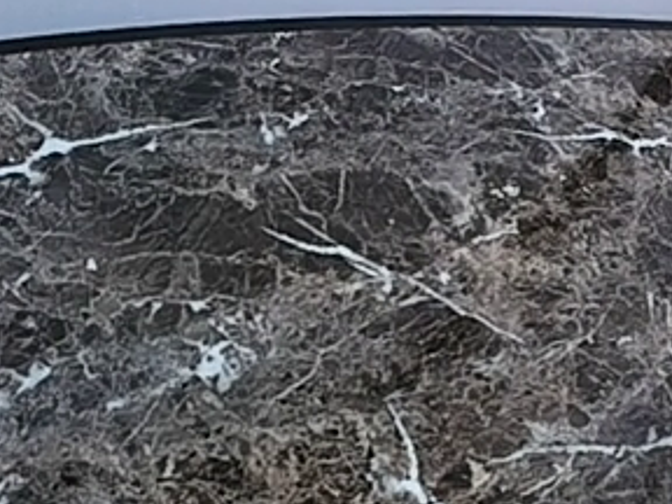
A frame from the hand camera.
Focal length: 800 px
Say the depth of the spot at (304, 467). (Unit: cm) It's 38.1 centimeters away.
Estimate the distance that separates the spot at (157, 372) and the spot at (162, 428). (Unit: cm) Straight line: 3.0 centimeters.
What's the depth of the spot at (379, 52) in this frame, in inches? It's about 23.6 inches away.
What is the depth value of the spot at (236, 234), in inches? Estimated at 17.7 inches.
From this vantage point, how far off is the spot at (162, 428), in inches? Roughly 14.5 inches.
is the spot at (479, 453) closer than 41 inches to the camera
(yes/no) yes
